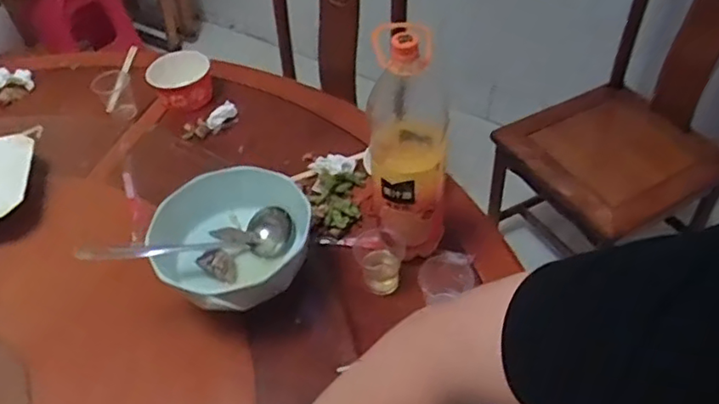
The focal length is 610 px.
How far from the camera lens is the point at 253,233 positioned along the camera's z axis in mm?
828

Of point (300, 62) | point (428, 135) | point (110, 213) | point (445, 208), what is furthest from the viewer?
point (300, 62)

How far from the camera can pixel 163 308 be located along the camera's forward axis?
79.5 cm

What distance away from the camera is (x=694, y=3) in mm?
1357

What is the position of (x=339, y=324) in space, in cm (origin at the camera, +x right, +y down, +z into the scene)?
(-2.5, 15.6, 77.1)

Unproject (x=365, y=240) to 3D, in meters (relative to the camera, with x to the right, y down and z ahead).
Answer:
(0.008, 0.056, 0.878)

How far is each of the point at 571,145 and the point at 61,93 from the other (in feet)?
3.58

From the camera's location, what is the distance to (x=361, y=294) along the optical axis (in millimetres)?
806

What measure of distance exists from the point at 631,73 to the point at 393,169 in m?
1.15

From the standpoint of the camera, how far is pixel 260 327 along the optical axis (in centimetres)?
77.3

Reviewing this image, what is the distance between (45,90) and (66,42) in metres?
1.20

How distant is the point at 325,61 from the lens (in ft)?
5.19

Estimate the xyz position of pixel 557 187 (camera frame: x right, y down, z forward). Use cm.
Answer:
(45.8, -3.3, 140.9)

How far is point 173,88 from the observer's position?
108.8 centimetres

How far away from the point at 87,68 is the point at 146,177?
0.39 meters

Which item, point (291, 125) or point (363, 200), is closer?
point (363, 200)

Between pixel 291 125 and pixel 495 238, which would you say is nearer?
pixel 495 238

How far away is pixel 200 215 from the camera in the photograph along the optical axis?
2.763ft

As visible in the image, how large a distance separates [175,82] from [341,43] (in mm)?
515

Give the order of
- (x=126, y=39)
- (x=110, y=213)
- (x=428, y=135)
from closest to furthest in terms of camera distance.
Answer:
1. (x=428, y=135)
2. (x=110, y=213)
3. (x=126, y=39)

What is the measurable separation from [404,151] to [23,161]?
630 millimetres

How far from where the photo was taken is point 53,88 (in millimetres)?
1233
